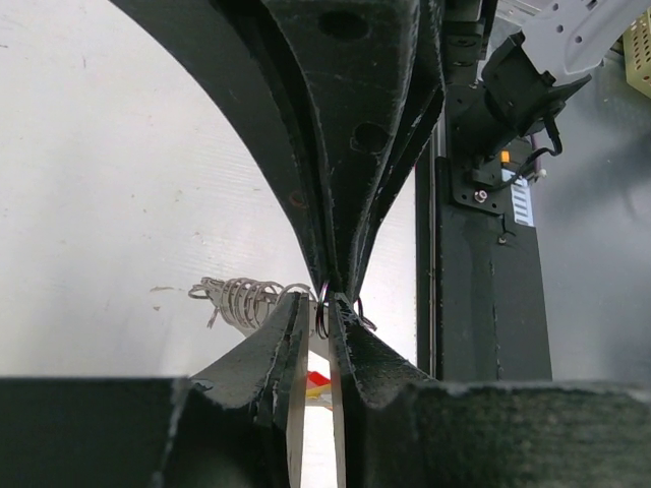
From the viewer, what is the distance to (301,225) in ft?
0.429

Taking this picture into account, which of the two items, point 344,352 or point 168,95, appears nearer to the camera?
point 344,352

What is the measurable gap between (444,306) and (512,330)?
82 millimetres

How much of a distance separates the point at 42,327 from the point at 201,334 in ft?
0.376

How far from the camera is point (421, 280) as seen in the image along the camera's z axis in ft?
1.468

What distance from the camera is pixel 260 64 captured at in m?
0.084

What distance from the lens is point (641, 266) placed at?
574 millimetres

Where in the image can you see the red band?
[316, 381]

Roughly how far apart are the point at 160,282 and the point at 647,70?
0.783 meters

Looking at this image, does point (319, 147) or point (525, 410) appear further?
point (319, 147)

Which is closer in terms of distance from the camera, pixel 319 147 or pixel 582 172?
pixel 319 147

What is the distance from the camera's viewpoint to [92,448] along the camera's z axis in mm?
31

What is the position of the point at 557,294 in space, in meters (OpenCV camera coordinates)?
(0.266, 0.058, 0.505)

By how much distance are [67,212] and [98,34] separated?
0.637 feet

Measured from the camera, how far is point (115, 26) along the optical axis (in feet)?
1.433

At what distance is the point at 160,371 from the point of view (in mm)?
335

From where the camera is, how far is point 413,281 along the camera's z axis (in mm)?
443

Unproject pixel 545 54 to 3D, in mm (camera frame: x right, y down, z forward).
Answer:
(195, -168, 392)
